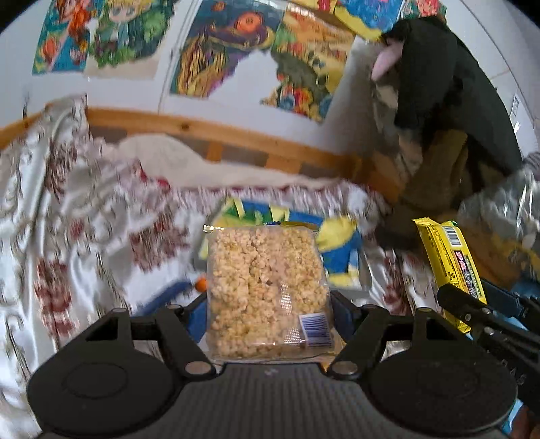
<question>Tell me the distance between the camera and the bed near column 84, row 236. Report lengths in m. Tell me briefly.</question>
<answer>Around 0.342 m.</answer>
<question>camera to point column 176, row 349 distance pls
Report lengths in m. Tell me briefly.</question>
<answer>Around 0.067 m.</answer>
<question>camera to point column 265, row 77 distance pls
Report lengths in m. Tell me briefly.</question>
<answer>0.678 m from the camera.</answer>
